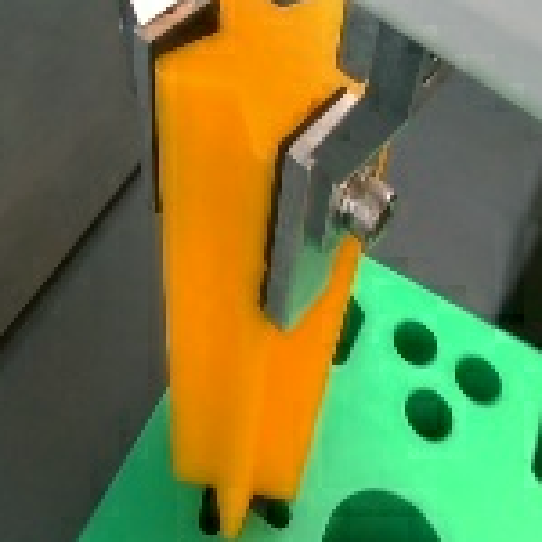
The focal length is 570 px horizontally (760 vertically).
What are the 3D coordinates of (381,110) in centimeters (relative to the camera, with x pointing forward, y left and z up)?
(11.6, -2.1, 2.3)

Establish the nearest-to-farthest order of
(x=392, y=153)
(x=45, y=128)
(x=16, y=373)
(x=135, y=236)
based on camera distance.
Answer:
(x=16, y=373), (x=45, y=128), (x=135, y=236), (x=392, y=153)

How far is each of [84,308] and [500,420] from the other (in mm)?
235

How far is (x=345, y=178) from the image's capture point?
0.112 m

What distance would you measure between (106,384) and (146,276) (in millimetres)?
67

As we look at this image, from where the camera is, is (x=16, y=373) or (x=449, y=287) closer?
(x=16, y=373)

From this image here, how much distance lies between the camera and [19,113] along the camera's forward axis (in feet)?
1.114

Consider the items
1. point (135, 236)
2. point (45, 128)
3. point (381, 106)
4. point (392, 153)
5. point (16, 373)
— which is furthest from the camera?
point (392, 153)

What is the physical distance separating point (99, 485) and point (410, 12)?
0.837 ft

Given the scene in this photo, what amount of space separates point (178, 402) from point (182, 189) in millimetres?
62

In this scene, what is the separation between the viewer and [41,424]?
11.71 inches

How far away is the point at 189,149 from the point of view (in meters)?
0.127

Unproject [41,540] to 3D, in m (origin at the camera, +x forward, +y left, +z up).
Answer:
(0.264, 0.115, -0.101)

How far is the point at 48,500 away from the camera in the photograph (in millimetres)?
276

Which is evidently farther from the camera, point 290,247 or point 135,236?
point 135,236

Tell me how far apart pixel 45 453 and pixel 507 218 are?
13.07 inches

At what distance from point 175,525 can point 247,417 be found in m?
0.081

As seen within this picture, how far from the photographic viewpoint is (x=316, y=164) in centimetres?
11.3

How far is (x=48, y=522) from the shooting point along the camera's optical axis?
26.9 centimetres

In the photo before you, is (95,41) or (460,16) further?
(95,41)

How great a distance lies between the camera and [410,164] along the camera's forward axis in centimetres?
44.6

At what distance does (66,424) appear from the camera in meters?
0.299

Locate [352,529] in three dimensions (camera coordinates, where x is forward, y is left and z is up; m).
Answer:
(0.265, -0.038, -0.091)
